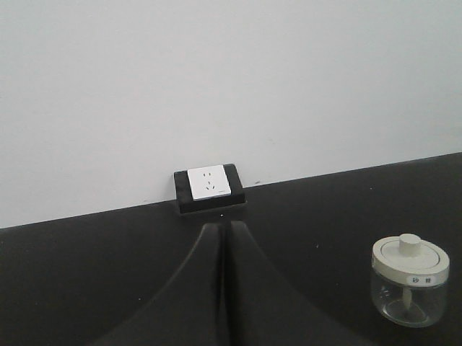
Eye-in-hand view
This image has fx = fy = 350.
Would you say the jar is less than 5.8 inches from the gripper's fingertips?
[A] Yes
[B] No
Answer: B
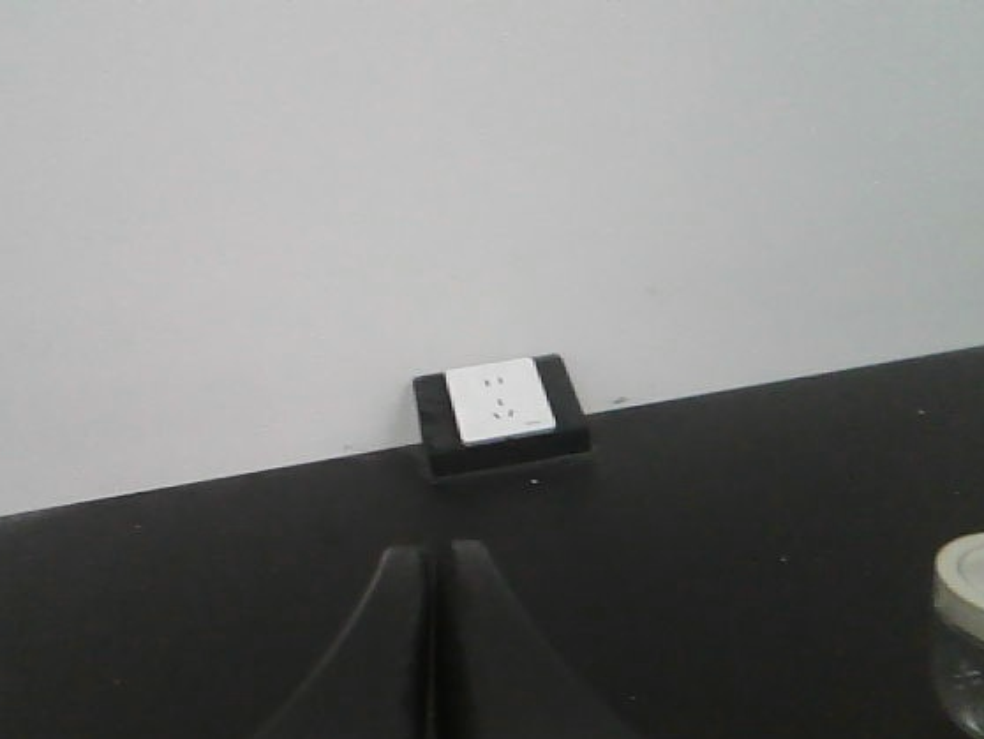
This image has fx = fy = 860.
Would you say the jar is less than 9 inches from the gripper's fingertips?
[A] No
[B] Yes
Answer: A
